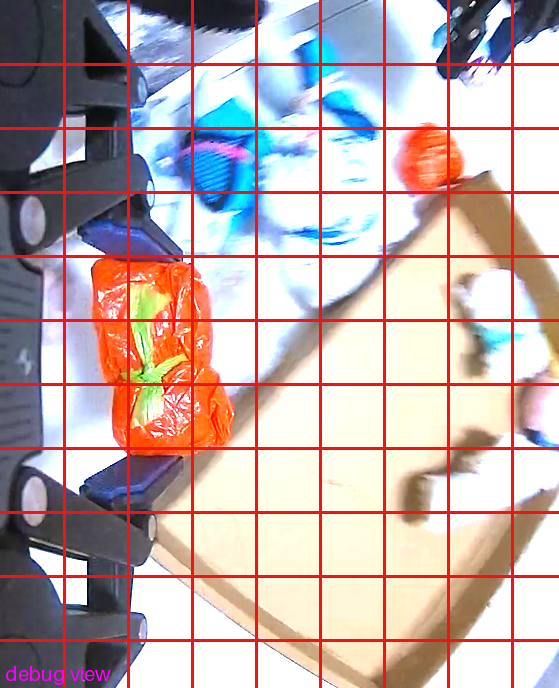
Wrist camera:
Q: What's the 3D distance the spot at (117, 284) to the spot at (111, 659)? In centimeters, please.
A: 10.7 cm
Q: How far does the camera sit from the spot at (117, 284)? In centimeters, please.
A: 11.6 cm
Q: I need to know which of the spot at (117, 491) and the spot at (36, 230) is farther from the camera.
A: the spot at (117, 491)
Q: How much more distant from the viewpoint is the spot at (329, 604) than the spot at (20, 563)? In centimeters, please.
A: 18.8 cm
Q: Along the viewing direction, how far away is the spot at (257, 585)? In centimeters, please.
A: 22.2 cm
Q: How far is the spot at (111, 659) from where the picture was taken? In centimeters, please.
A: 6.6 cm
